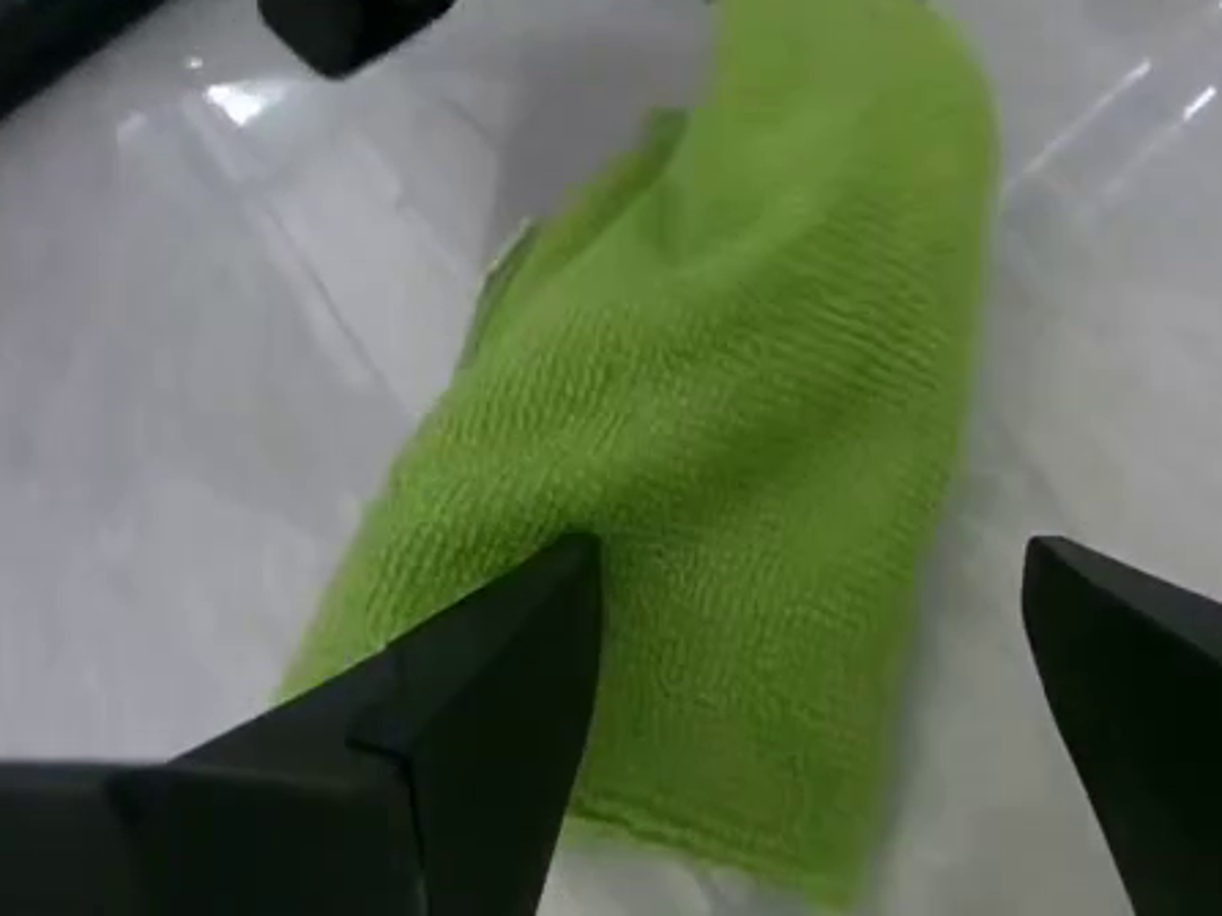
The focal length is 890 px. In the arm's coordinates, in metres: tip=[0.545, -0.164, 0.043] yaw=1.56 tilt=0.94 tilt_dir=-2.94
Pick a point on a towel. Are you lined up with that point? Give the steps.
Towel: at (739, 400)
Where the gripper would land if it went straight down: (854, 635)
Gap right in the picture ≈ -0.009 m
Gap up in the picture ≈ 0.025 m
Picture right, in the arm's axes = (cos(yaw), sin(yaw)) = (cos(1.56), sin(1.56)) = (0.011, 1.000)
Picture up, in the arm's axes = (-sin(yaw), cos(yaw)) = (-1.000, 0.011)
Move = gap right × picture right + gap up × picture up = -0.009 × (0.011, 1.000) + 0.025 × (-1.000, 0.011) = (-0.025, -0.009) m
Target = tip + move = (0.545, -0.164) + (-0.025, -0.009) = (0.520, -0.173) m
Distance to move = √((-0.025)² + (-0.009)²) = 0.027 m
Lined up (within 0.02 m)? 0.027 ≥ 0.02, so no
